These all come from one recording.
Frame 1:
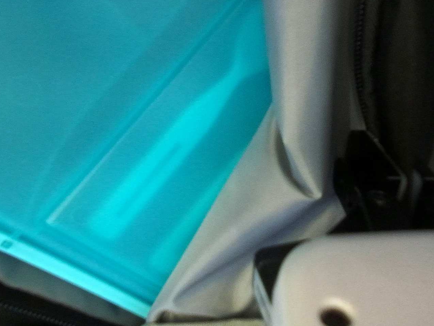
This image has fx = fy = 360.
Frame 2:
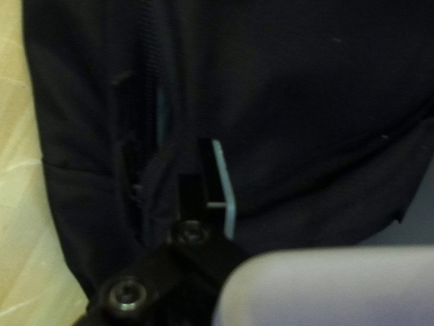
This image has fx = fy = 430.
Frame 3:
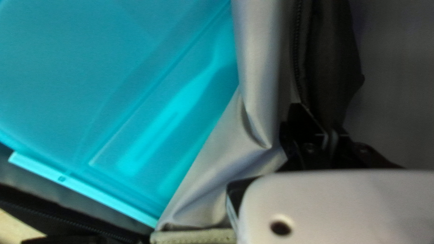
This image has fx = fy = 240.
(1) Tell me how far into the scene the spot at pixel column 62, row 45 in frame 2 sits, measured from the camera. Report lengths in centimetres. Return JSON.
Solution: {"value_cm": 23.1}
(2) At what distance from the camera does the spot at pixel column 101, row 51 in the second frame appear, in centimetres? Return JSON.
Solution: {"value_cm": 22.7}
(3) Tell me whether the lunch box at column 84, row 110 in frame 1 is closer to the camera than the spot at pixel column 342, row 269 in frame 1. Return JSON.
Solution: {"value": false}
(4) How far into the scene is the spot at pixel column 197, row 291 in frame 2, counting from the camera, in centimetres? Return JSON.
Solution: {"value_cm": 11.1}
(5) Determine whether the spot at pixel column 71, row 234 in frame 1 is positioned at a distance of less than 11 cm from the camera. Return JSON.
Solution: {"value": false}
